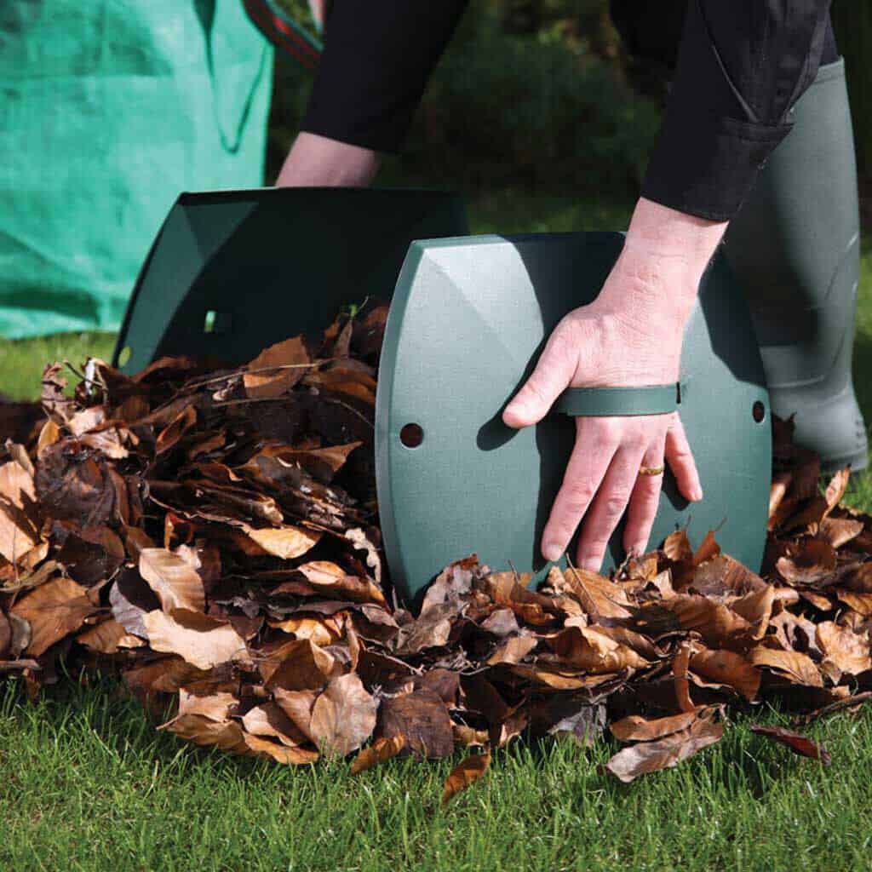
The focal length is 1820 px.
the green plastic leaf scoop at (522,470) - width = 27 cm
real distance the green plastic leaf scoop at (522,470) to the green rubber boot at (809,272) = 46 cm
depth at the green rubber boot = 160 cm
